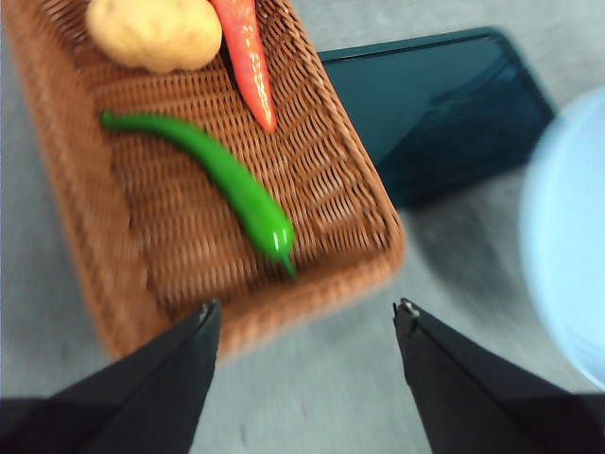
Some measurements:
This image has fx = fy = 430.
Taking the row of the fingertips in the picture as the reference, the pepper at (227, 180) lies above it.
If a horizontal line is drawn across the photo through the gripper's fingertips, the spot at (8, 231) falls above it.
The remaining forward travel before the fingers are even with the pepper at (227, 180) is 7 inches.
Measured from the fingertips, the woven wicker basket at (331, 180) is 8 inches away.
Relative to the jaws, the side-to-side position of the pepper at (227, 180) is 2 inches left.
